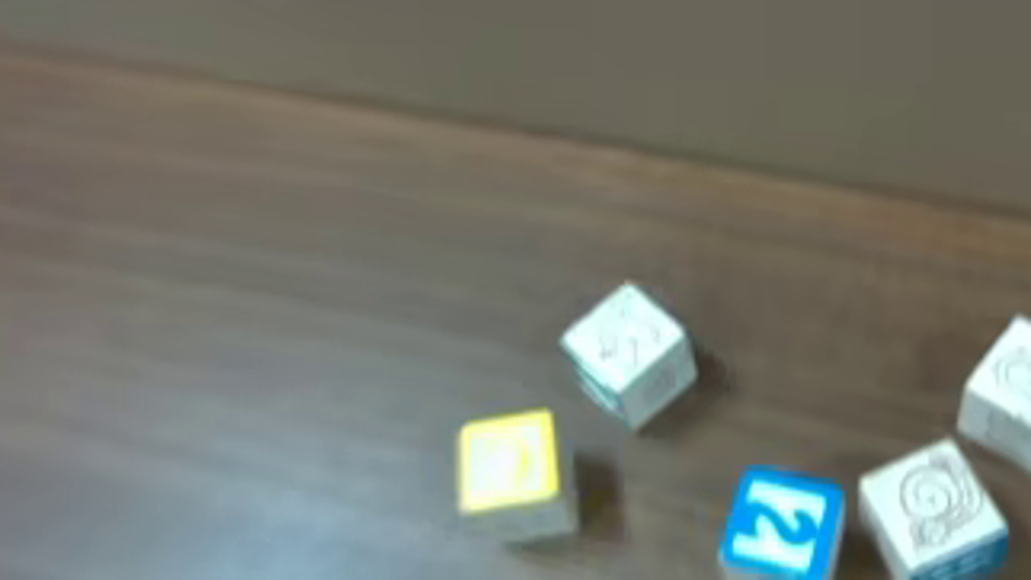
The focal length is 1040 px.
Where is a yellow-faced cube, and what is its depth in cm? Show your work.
Position in the image: (513, 463)
Opposite edges: (506, 416), (522, 540)
Size in the image = sqrt((522 - 506)^2 + (540 - 416)^2) = 125 px
Actual size ≈ 4.0 cm
Depth = focal length * actual size / size in the image = 1040 * 4.0 / 125 = 33.3 cm
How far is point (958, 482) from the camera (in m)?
0.28
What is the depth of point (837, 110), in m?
0.36
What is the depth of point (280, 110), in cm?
45.7
